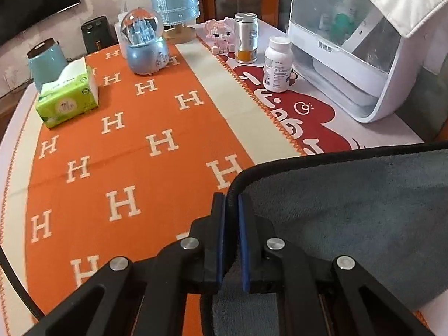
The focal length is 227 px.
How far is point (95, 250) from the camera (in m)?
0.221
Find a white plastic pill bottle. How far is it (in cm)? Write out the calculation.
Pixel: (278, 64)
Edge pixels: (264, 63), (292, 65)
Apparent span = √((292 - 264)² + (65 - 63)²) = 28 px
Actual span ≈ 4.9 cm
Distance from the camera = focal length · actual span / apparent span = 227 · 4.9 / 28 = 39.7 cm
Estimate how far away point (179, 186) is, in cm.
28.6
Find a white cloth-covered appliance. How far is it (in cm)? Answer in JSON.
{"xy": [368, 40], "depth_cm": 26.4}
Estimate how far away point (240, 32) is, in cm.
45.2
